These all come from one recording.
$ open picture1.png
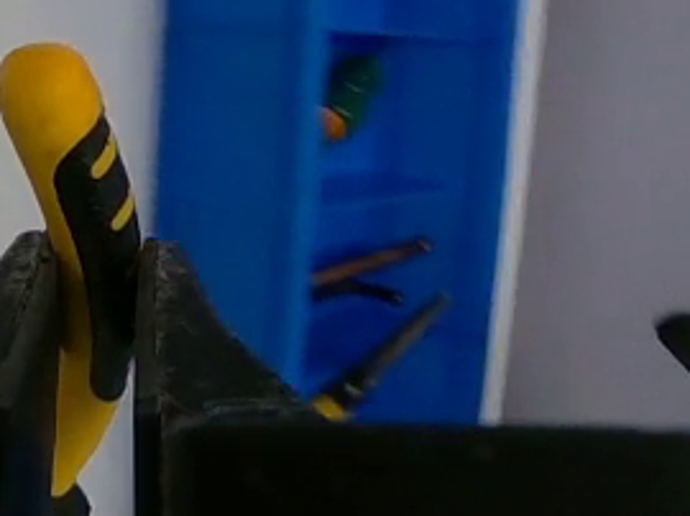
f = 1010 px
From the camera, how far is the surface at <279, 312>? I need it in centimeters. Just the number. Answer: 42.2
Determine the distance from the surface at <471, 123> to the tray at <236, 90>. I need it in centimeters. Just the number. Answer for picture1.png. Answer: 18.6
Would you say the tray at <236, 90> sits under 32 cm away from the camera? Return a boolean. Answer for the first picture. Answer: false
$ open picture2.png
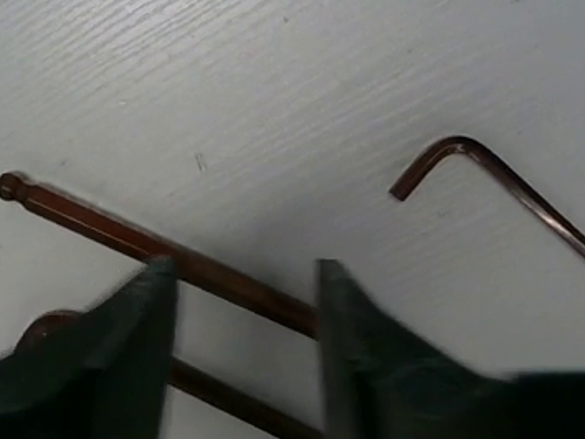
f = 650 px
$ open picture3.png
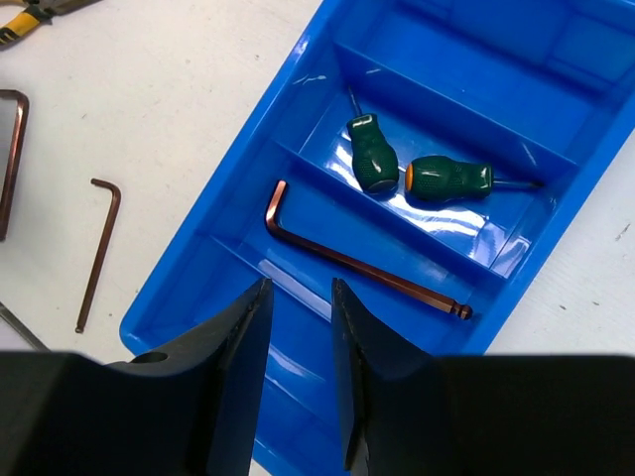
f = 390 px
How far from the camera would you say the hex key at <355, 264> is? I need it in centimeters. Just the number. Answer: 29.1
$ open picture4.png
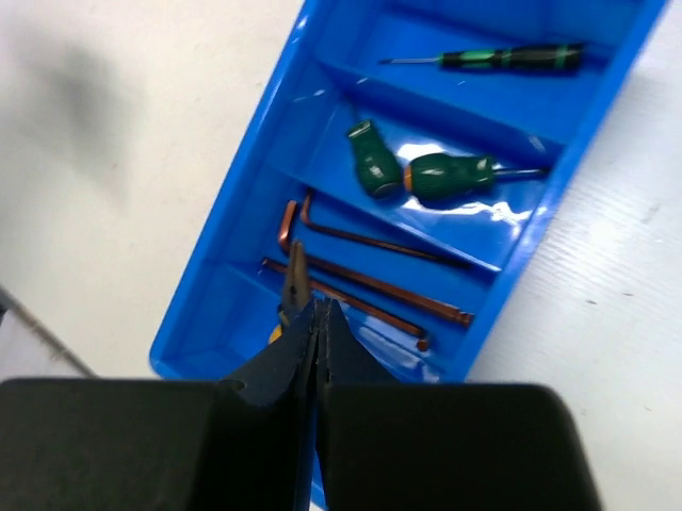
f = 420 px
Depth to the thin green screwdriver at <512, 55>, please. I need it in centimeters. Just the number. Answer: 28.7
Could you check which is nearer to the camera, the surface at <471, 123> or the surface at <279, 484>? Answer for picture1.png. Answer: surface at <279, 484>
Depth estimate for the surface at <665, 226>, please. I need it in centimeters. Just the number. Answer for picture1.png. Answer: 84.1
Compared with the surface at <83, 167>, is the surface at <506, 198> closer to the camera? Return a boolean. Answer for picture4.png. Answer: true
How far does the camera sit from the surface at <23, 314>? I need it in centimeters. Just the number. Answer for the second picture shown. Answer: 23.8
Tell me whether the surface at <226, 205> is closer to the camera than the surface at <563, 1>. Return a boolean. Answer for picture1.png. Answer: true
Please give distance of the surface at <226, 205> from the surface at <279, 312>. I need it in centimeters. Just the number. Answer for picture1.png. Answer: 5.2
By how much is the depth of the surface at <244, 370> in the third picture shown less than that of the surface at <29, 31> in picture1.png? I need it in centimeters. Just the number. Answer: 28.0
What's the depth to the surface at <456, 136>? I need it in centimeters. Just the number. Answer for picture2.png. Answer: 23.4
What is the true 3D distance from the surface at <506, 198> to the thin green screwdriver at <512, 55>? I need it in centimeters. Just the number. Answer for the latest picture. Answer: 9.9
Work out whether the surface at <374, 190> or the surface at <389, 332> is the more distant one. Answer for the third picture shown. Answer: surface at <374, 190>
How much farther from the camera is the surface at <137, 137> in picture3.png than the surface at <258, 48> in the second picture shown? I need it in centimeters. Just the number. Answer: 15.0
